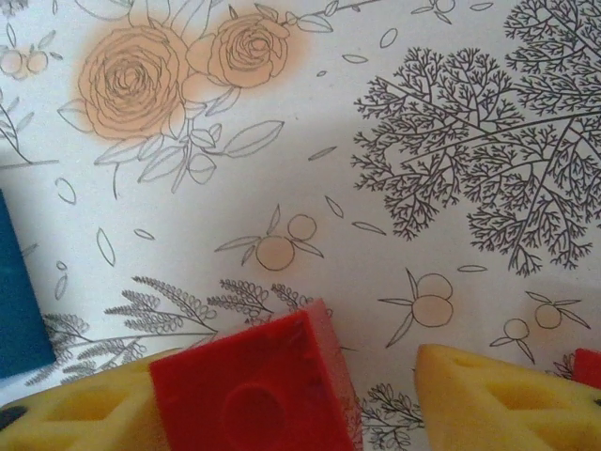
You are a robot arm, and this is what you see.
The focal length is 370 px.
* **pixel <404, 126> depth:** 11.0 centimeters
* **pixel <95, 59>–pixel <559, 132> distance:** 15.1 centimeters
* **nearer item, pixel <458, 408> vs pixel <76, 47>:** pixel <458, 408>
